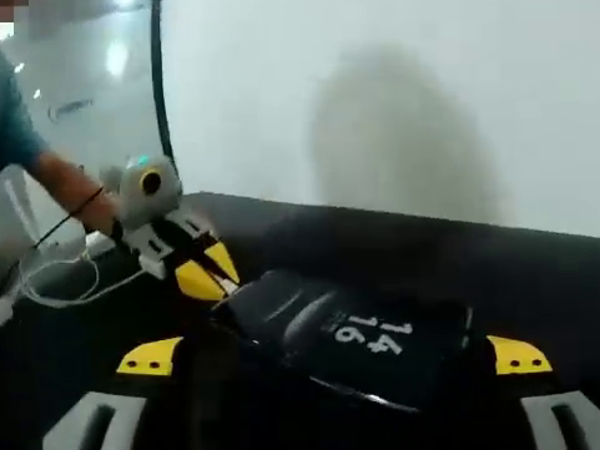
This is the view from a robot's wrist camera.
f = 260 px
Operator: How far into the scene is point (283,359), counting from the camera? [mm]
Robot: About 100 millimetres from the camera.
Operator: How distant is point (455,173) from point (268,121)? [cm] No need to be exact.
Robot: The distance is about 34 centimetres.
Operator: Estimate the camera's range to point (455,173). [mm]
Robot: Roughly 236 millimetres.
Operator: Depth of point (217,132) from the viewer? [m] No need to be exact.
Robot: Maybe 0.64 metres.
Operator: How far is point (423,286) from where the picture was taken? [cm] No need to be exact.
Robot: Roughly 16 centimetres.
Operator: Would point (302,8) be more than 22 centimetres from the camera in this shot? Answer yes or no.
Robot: yes
